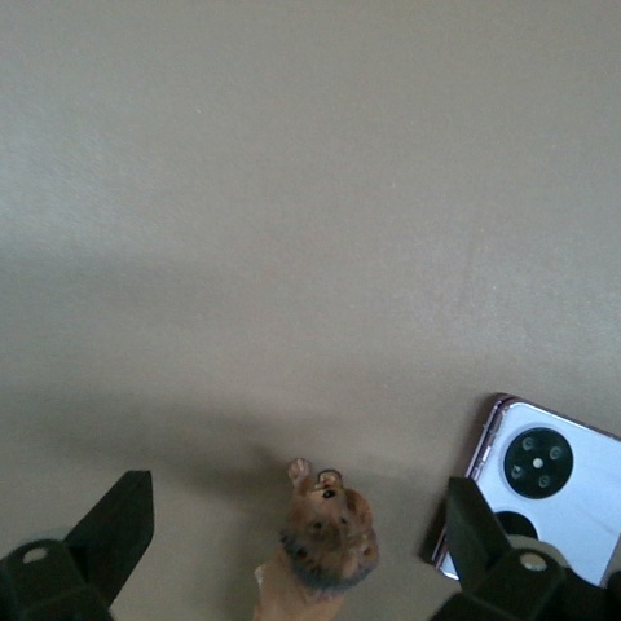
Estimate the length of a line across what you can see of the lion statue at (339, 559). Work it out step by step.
Actual span ~ 3.2 cm
Opposite edges: (278, 539), (373, 570)
Span in the image = sqrt((373 - 278)**2 + (570 - 539)**2) = 100 px
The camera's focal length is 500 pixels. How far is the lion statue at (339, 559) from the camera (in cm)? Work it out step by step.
Distance from the camera = focal length * actual span / span in the image = 500 * 3.2 / 100 = 16.0 cm
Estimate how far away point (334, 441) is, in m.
0.225
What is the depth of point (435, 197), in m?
0.224
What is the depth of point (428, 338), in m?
0.227
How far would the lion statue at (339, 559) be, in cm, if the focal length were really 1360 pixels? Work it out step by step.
Distance from the camera = focal length * actual span / span in the image = 1360 * 3.2 / 100 = 43.5 cm
